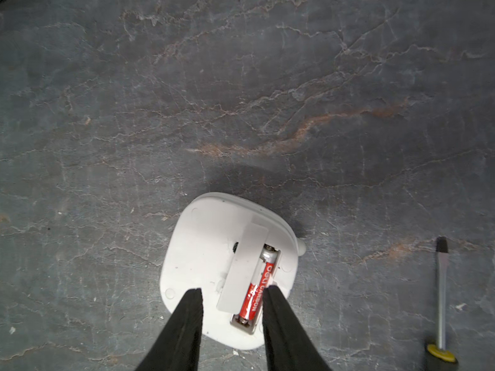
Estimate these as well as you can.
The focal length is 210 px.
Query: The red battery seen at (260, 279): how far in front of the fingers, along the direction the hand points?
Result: The red battery seen at (260, 279): 3.8 cm.
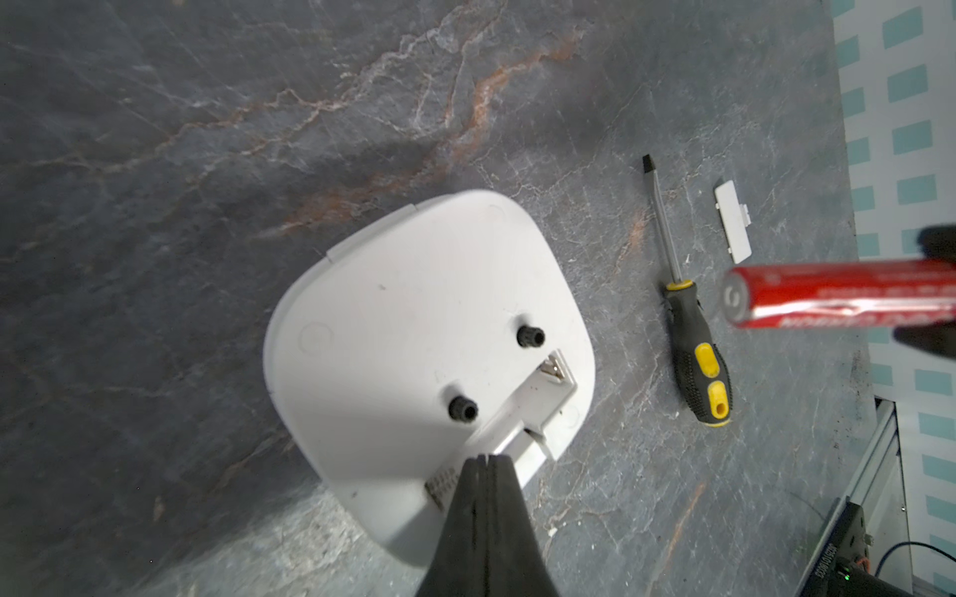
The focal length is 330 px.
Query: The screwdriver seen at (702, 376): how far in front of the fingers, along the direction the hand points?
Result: The screwdriver seen at (702, 376): 8.9 cm.
